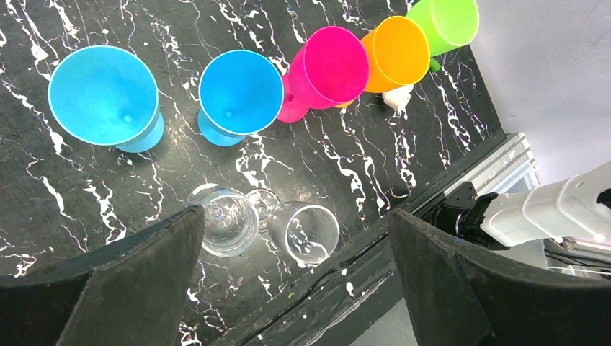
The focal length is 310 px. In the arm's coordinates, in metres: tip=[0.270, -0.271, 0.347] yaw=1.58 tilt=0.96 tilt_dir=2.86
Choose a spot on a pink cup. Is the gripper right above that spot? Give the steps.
Pink cup: pixel (325, 79)
Going straight down, the gripper lands at: (235, 199)
Gap right in the image ≈ 0.130 m
Gap up in the image ≈ 0.152 m
Image right, in the arm's axes = (cos(yaw), sin(yaw)) = (cos(1.58), sin(1.58)) = (-0.009, 1.000)
Image up, in the arm's axes = (-sin(yaw), cos(yaw)) = (-1.000, -0.009)
Move = gap right × image right + gap up × image up = 0.130 × (-0.009, 1.000) + 0.152 × (-1.000, -0.009) = (-0.153, 0.129) m
Goal = tip + move = (0.270, -0.271) + (-0.153, 0.129) = (0.117, -0.142) m
Length of the move = √((-0.153)² + 0.129²) = 0.200 m
Lined up (within 0.02 m)? 0.200 ≥ 0.02, so no
